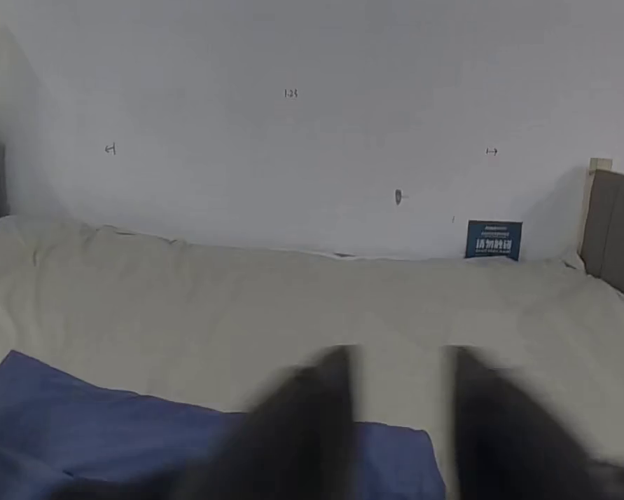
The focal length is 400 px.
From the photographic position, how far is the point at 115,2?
1096 millimetres

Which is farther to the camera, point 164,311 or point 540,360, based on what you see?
point 164,311

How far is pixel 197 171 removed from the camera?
3.977 ft

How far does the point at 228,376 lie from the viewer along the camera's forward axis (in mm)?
603

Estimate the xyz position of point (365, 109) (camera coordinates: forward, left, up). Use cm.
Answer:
(107.4, -14.5, 39.7)

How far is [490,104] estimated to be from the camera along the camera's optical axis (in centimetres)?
100.6

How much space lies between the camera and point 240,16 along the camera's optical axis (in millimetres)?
1049

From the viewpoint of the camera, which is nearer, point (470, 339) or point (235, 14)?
point (470, 339)

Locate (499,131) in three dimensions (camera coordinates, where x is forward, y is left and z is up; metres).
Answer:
(1.026, -0.541, 0.339)

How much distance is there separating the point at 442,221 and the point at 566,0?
80.9 cm

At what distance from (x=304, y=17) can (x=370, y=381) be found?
971 millimetres

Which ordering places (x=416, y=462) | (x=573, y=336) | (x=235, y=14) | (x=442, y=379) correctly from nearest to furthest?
(x=416, y=462) < (x=442, y=379) < (x=573, y=336) < (x=235, y=14)

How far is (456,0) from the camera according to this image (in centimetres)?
92.7

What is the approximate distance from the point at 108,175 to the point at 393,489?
1.289 m

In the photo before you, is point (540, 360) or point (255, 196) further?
point (255, 196)

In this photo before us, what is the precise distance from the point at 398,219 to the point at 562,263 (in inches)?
20.28

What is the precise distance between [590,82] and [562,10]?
246mm

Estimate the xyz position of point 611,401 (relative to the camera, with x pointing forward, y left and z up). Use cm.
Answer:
(45.2, -42.0, -25.0)

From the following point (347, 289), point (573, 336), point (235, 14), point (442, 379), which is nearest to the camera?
point (442, 379)

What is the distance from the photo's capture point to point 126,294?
0.830 metres

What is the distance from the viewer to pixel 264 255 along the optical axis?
1.130 m

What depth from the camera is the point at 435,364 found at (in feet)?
2.041

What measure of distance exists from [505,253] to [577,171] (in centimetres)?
35.2
